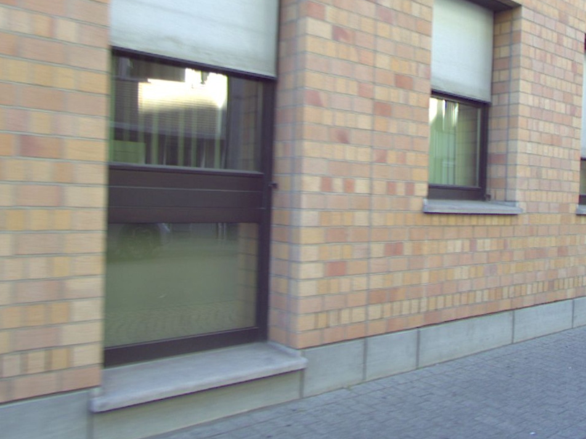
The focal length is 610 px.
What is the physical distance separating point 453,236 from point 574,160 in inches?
100

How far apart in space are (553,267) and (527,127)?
1614 mm

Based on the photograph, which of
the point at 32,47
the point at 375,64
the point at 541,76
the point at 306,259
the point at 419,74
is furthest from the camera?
the point at 541,76

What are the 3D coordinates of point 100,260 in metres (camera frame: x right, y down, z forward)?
(-1.30, 0.27, 4.15)

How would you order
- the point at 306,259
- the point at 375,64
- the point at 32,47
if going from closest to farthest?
the point at 32,47, the point at 306,259, the point at 375,64

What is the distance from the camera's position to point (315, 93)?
454 cm

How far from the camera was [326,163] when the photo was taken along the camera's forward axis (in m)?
4.63

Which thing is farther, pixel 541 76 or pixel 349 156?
pixel 541 76

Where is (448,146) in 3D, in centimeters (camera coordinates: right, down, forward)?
(166, -75, 649)

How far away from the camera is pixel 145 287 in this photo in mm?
4322

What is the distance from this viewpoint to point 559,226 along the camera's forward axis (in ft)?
23.2

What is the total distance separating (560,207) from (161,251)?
4832 millimetres

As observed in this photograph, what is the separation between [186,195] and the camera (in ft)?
14.1

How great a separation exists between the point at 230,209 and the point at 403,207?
1.58 meters

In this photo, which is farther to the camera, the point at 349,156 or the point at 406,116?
the point at 406,116

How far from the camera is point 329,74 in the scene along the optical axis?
4648mm

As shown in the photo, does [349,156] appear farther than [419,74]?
No

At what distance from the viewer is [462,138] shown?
6.87 m

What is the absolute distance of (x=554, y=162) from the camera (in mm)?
6910

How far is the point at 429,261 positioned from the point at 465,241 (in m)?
0.59

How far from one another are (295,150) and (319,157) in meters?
0.19

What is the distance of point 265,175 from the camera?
15.5 ft

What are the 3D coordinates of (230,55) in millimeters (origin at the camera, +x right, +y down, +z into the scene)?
(-450, -1153, 4430)
